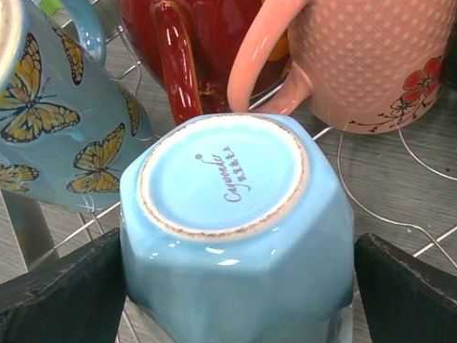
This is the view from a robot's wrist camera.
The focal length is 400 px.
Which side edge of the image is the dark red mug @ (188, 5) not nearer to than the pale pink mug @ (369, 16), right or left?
right
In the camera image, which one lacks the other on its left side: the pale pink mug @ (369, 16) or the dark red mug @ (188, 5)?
the dark red mug
